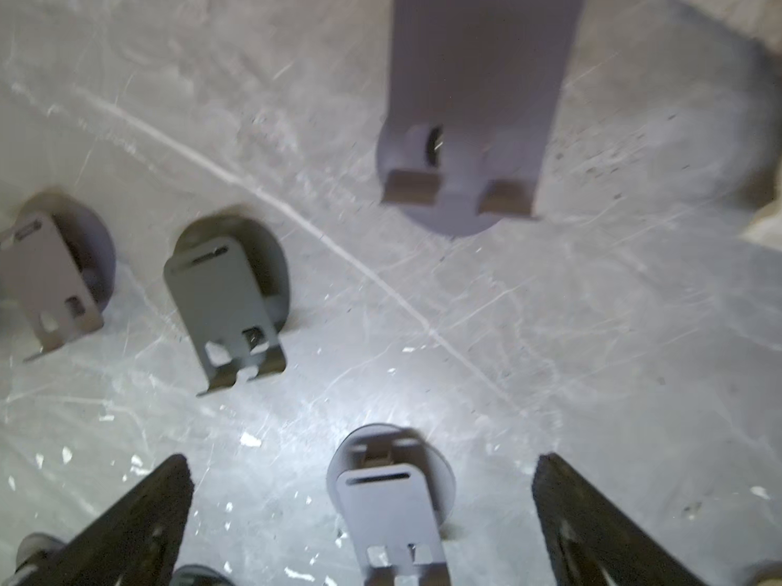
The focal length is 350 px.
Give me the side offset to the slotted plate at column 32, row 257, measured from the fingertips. left: 21.8 cm
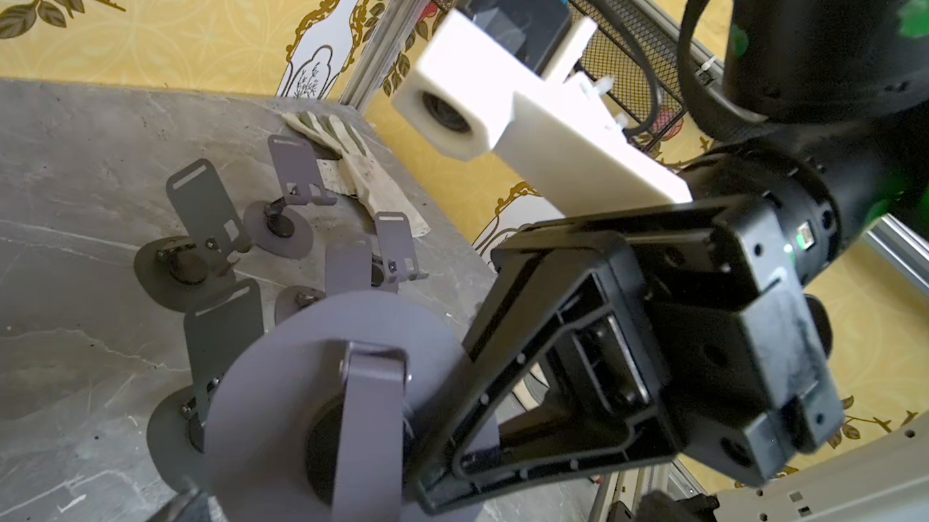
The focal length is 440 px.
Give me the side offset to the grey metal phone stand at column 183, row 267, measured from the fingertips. left: 21.4 cm
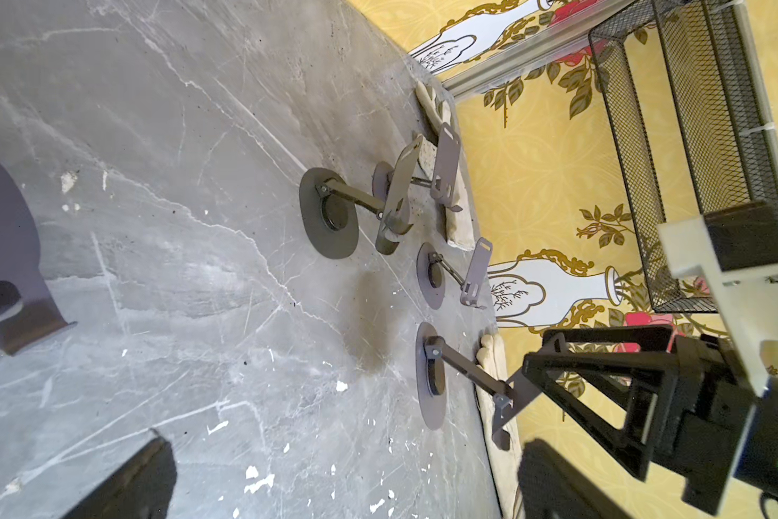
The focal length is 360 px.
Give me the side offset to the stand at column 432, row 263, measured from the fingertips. right: 12.7 cm
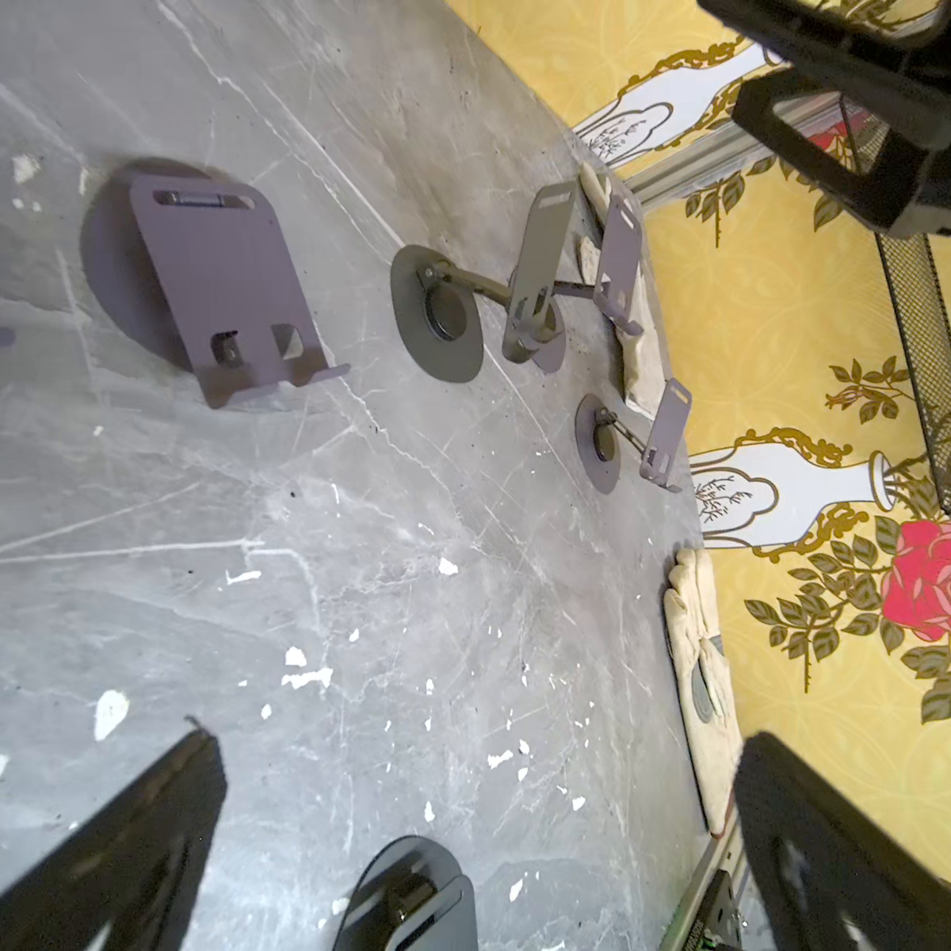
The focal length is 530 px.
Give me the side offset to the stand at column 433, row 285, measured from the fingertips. left: 2.3 cm
